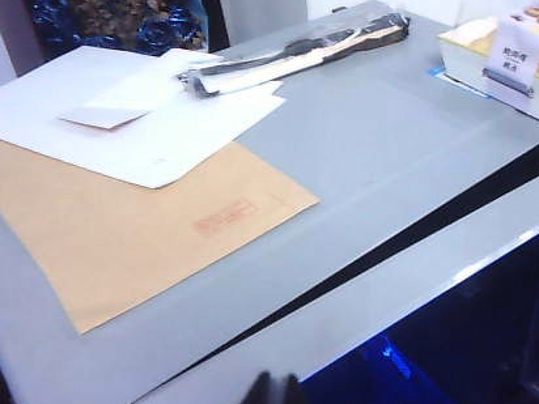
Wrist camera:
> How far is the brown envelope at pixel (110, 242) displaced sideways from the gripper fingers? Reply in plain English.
My estimate is 11.7 centimeters to the left.
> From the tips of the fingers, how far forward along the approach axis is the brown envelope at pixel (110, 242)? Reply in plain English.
19.5 centimeters.
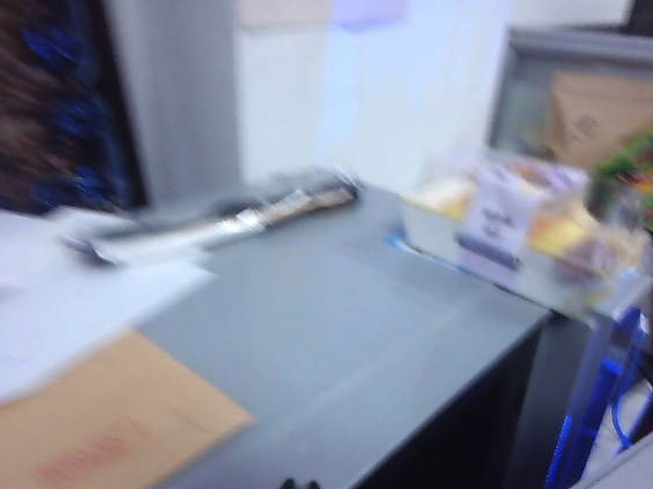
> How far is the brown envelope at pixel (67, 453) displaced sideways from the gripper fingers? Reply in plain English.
My estimate is 9.3 centimeters to the left.
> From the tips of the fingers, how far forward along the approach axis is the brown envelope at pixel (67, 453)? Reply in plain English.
6.8 centimeters.
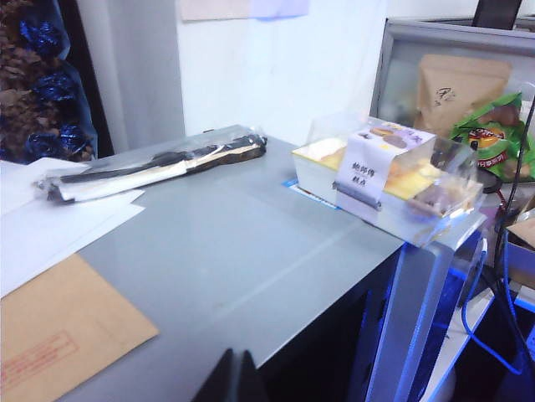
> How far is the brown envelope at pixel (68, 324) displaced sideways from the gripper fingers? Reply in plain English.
My estimate is 9.7 centimeters to the left.
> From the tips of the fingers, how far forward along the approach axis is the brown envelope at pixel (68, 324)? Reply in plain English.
7.4 centimeters.
